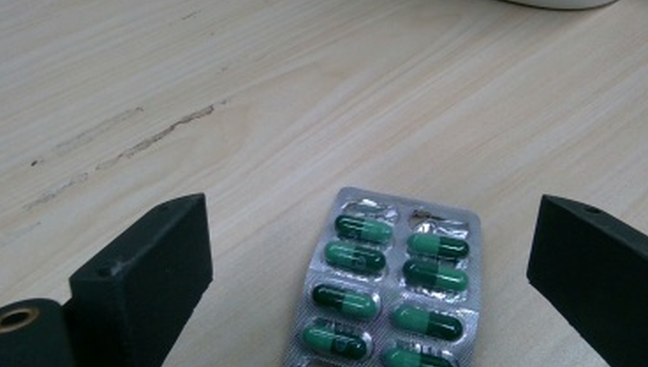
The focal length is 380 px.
<question>Estimate depth: the surface at 335,69. Give it in centimeters.</question>
<answer>About 20.3cm.</answer>
<question>Which lies at the greater depth: the surface at 495,353 or the surface at 120,299?</question>
<answer>The surface at 495,353.</answer>
<question>How far apart are the surface at 634,299 and the surface at 36,251 in real space, point to point? Give it in centimeters.</question>
<answer>About 19.9cm.</answer>
<question>distance camera the surface at 243,59
Give it in centimeters.</question>
<answer>About 21.3cm.</answer>
